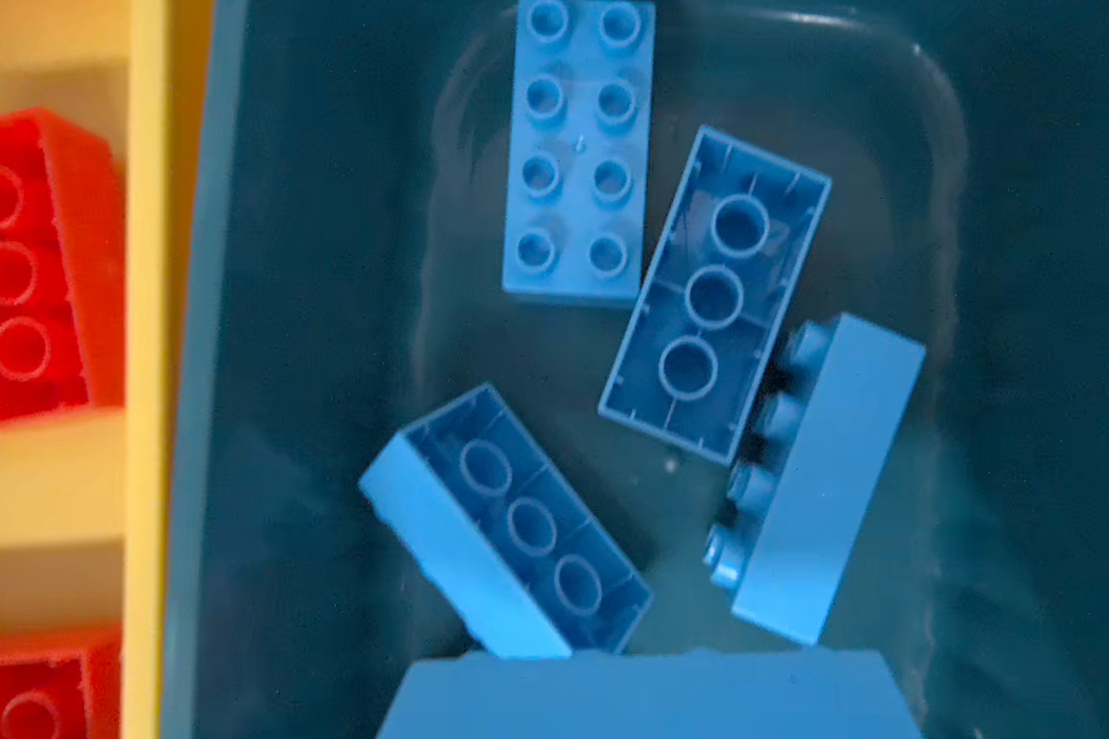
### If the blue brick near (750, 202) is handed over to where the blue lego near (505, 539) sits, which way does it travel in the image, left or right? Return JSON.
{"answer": "left"}

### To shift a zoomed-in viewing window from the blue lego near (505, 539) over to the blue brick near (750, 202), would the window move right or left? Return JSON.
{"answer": "right"}

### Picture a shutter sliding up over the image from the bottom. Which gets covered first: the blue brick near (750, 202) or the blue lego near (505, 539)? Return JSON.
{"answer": "the blue lego"}

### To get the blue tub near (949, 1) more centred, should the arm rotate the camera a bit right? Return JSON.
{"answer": "yes"}

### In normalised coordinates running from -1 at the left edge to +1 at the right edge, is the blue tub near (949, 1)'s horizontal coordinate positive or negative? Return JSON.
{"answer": "positive"}

